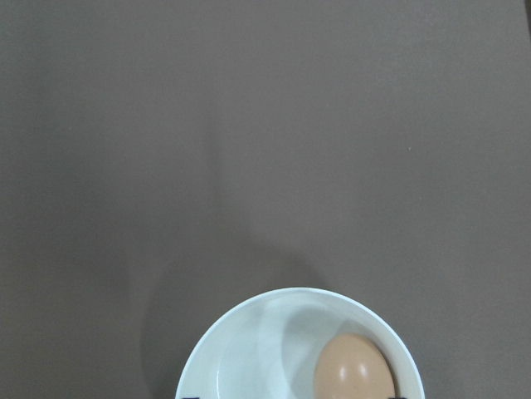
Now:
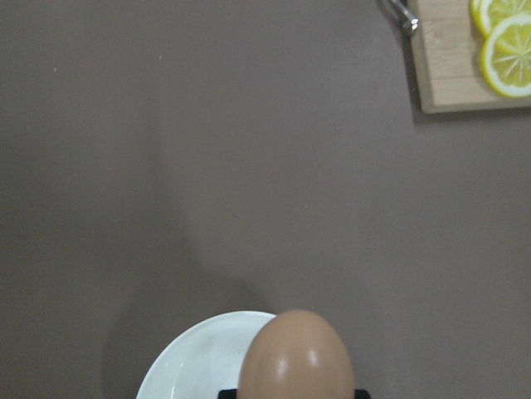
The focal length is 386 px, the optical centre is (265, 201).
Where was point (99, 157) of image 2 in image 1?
[182, 88]
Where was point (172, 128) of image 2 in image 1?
[260, 57]
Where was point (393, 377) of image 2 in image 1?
[505, 346]
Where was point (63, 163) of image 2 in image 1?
[143, 94]
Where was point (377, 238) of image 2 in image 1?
[492, 189]
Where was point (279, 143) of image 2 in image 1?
[380, 76]
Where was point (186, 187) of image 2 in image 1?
[275, 123]
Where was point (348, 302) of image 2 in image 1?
[455, 260]
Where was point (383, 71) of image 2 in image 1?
out of view
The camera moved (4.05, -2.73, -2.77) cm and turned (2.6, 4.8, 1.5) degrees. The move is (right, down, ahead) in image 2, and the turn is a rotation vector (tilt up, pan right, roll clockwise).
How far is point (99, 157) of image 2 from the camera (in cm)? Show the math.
In image 1: (182, 88)
Lens distortion: small
With the camera's turn undone = (182, 88) rotated by (-2.6, -4.8, -1.5) degrees = (146, 107)
Disparity in y = 107 - 157 = -50 px
Pixels from centre = 107 - 201 = -94 px
Depth = (focal length × move down - pixels from centre × move ahead) / disparity = (386 × (-2.73) - (-94) × (-2.77)) / (-50) = (-1053.78 - 260.38) / (-50) = -1314.16 / (-50) = 26.3 cm
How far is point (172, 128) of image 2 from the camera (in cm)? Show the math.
In image 1: (260, 57)
Lens distortion: small
With the camera's turn undone = (260, 57) rotated by (-2.6, -4.8, -1.5) degrees = (224, 77)
Disparity in x = 224 - 172 = 52 px
Pixels from centre = 224 - 265 = -41 px
Depth = (focal length × move right - pixels from centre × move ahead) / disparity = (386 × 4.05 - (-41) × (-2.77)) / 52 = (1563.3 - 113.57) / 52 = 1449.73 / 52 = 27.9 cm
